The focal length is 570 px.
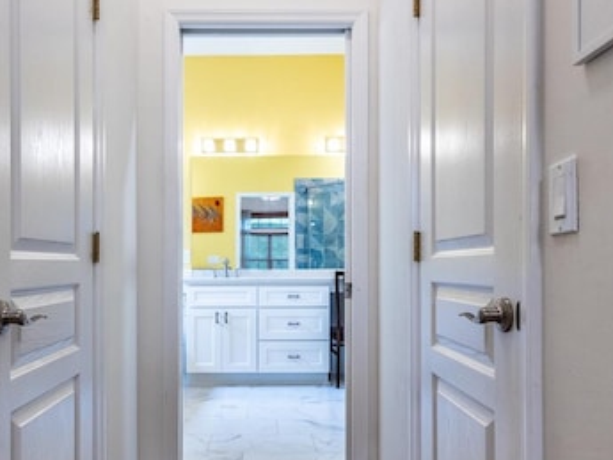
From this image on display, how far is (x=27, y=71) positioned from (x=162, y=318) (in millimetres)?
1247

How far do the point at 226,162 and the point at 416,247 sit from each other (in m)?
3.78

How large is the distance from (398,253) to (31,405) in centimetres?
124

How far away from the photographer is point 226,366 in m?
4.68

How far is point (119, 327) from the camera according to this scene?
6.44ft

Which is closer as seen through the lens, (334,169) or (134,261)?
(134,261)

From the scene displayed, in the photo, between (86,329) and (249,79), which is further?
(249,79)

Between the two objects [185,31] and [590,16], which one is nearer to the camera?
[590,16]

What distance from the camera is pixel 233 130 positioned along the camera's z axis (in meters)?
5.27

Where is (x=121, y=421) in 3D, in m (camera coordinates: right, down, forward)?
(-0.67, 0.69, 1.95)

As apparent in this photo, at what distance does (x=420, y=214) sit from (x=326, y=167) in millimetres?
3676

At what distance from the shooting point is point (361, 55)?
2439 millimetres

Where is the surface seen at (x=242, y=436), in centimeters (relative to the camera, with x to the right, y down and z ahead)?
(-39, 124, 329)

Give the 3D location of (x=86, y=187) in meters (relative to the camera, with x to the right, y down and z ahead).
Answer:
(-0.63, -0.12, 1.61)

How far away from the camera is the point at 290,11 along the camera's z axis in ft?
8.07

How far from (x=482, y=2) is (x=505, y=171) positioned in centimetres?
40

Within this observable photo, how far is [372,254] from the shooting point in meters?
2.38

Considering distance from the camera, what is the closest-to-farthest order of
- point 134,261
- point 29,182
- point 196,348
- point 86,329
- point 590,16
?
point 590,16 → point 29,182 → point 86,329 → point 134,261 → point 196,348

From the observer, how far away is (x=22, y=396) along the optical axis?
3.79ft

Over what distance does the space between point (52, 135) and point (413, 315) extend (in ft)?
3.65

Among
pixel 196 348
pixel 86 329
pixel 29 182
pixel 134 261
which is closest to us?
pixel 29 182

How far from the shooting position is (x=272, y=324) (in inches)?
187

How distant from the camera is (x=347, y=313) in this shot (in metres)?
2.40
